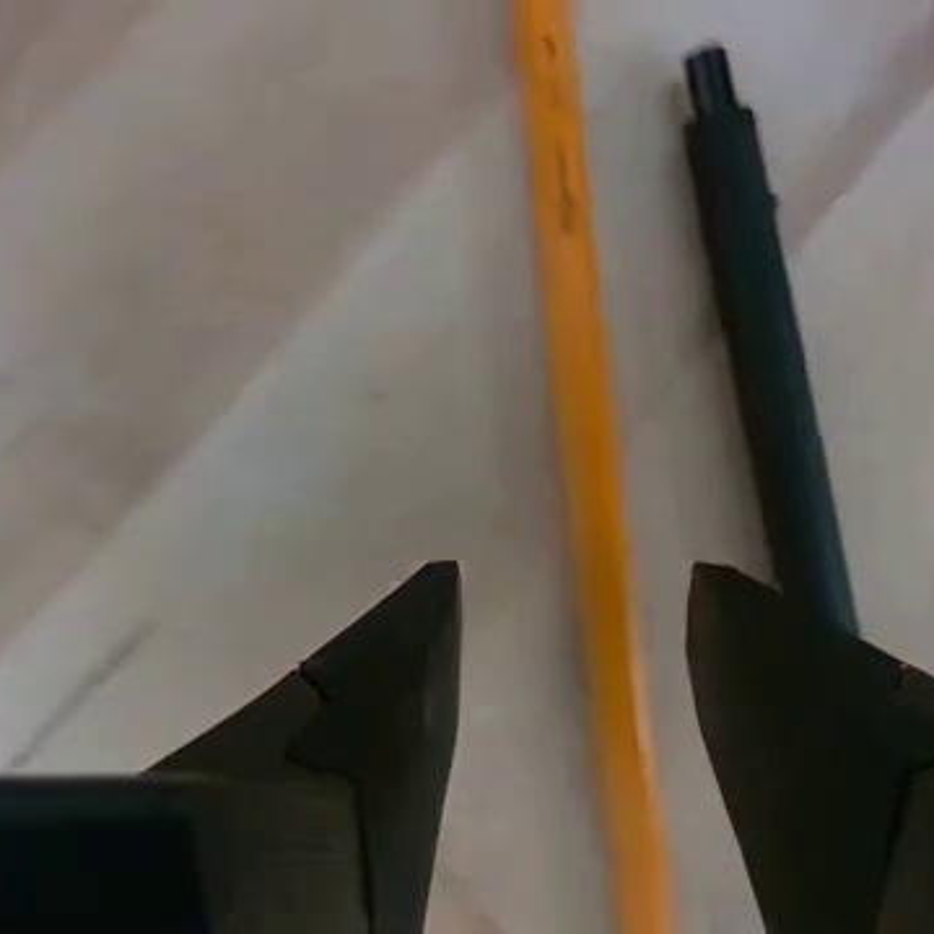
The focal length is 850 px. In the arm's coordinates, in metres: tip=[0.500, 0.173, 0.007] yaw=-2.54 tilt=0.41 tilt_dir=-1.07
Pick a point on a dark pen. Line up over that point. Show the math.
Dark pen: at (761, 338)
Spot straight below the gripper: (583, 596)
Gap right in the image ≈ 0.024 m
Gap up in the image ≈ 0.036 m
Image right, in the arm's axes = (cos(yaw), sin(yaw)) = (cos(-2.54), sin(-2.54)) = (-0.824, -0.566)
Image up, in the arm's axes = (-sin(yaw), cos(yaw)) = (0.566, -0.824)
Move = gap right × image right + gap up × image up = 0.024 × (-0.824, -0.566) + 0.036 × (0.566, -0.824) = (0.001, -0.043) m
New position = tip + move = (0.500, 0.173) + (0.001, -0.043) = (0.501, 0.130) m
Length of the move = √(0.001² + (-0.043)²) = 0.043 m
Lined up before the move (within 0.02 m)? 0.043 ≥ 0.02, so no
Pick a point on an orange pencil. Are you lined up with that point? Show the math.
Orange pencil: at (577, 444)
Spot straight below the gripper: (583, 596)
Gap right in the image ≈ -0.001 m
Gap up in the image ≈ 0.021 m
Image right, in the arm's axes = (cos(yaw), sin(yaw)) = (cos(-2.54), sin(-2.54)) = (-0.824, -0.566)
Image up, in the arm's axes = (-sin(yaw), cos(yaw)) = (0.566, -0.824)
Move = gap right × image right + gap up × image up = -0.001 × (-0.824, -0.566) + 0.021 × (0.566, -0.824) = (0.013, -0.017) m
New position = tip + move = (0.500, 0.173) + (0.013, -0.017) = (0.513, 0.156) m
Length of the move = √(0.013² + (-0.017)²) = 0.021 m
Lined up (within 0.02 m)? 0.021 ≥ 0.02, so no
